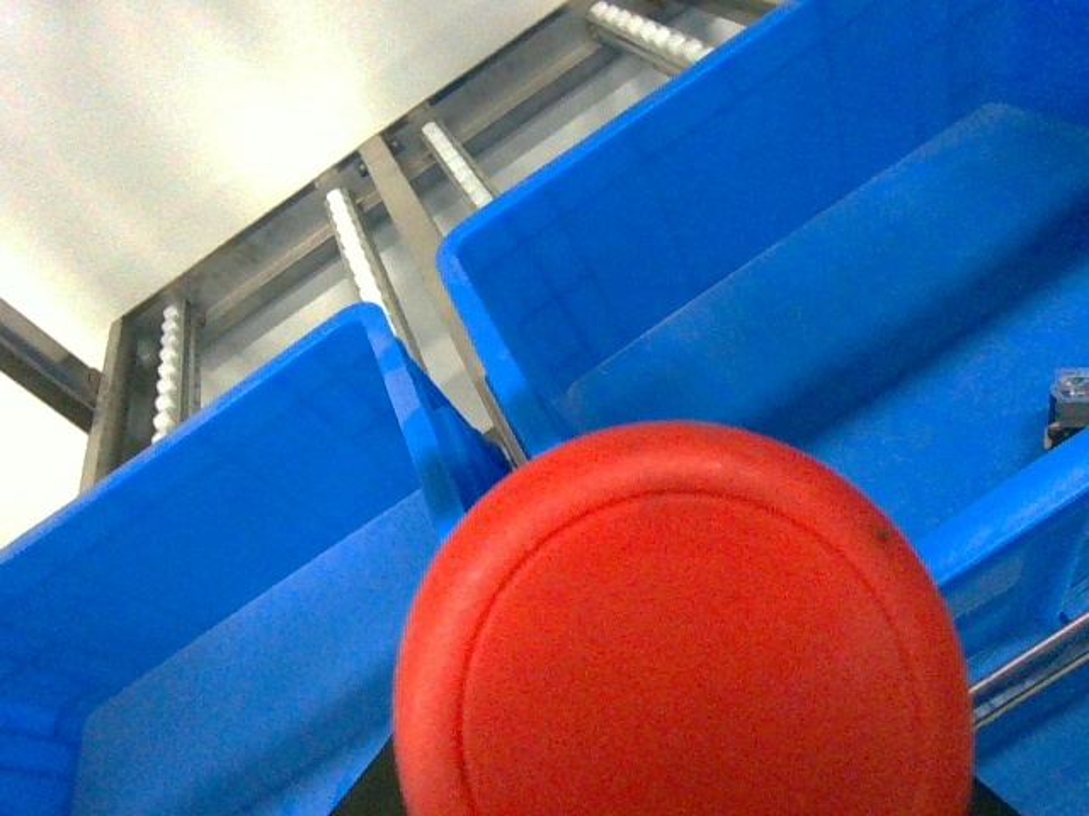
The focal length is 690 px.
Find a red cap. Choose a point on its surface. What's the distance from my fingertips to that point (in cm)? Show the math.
Where the fingertips would meet: pixel (622, 579), depth ≈ 10.0 cm
Red cap: pixel (674, 621), depth ≈ 6.7 cm
Forward = object depth - fingertip depth = 6.7 - 10.0 = -3.3 cm
Right of the fingertips ≈ 0.2 cm
Down from the fingertips ≈ -0.3 cm
Total distance = √(forward² + right² + down²) = √((-3.3)² + 0.2² + (-0.3)²) = 3.3 cm
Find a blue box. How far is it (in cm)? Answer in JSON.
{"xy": [201, 616], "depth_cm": 51.8}
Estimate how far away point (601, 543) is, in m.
0.067
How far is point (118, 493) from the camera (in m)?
0.427
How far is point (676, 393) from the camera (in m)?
0.474
